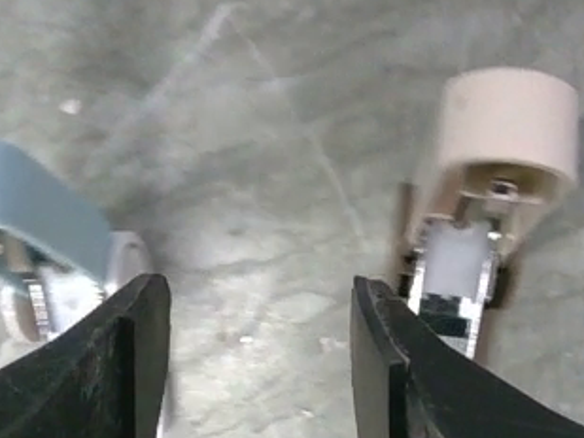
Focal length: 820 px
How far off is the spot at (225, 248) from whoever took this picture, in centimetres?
20.6
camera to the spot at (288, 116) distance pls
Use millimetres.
196
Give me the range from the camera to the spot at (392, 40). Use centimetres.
18.9
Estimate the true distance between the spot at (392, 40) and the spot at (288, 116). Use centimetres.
3.0
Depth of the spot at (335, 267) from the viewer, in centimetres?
20.5
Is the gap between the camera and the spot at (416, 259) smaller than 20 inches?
yes
